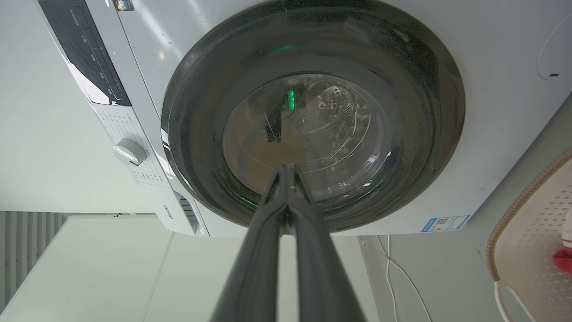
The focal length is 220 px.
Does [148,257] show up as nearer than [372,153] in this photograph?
No

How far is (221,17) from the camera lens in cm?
27.7

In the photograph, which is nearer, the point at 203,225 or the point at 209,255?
the point at 203,225

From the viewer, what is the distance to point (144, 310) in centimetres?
119.4

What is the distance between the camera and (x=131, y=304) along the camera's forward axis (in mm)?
1213

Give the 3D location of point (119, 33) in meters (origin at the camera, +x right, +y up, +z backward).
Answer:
(-0.231, 0.174, -0.303)

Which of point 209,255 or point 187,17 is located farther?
point 209,255

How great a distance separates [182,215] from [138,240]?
1.298 meters

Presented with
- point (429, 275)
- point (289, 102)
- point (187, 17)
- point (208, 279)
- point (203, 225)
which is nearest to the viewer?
point (187, 17)

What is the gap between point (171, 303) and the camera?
48.13 inches

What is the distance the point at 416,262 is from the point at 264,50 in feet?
3.287

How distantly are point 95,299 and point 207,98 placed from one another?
1629 mm

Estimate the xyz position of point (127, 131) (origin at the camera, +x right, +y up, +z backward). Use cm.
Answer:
(-28.9, 4.8, -40.2)

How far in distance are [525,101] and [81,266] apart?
2150 millimetres

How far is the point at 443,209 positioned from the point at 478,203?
0.092 metres

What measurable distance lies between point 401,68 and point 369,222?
343 mm

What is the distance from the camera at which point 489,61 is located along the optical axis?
31.9cm

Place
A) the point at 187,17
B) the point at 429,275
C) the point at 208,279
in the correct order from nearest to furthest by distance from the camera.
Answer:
the point at 187,17, the point at 429,275, the point at 208,279

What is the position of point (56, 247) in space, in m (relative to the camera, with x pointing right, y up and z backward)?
(-1.587, -0.625, -1.462)

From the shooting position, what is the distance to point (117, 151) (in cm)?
41.5

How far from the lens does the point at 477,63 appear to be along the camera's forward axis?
0.321m

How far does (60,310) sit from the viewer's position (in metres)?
1.179

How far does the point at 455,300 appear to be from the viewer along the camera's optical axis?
66.6 centimetres
